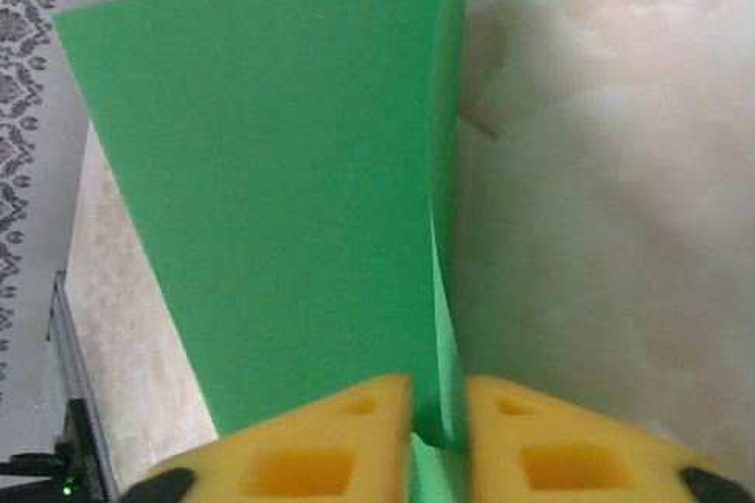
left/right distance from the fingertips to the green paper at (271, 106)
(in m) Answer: That's 0.035 m to the left.
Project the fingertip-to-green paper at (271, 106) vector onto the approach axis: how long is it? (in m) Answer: It's 0.052 m.
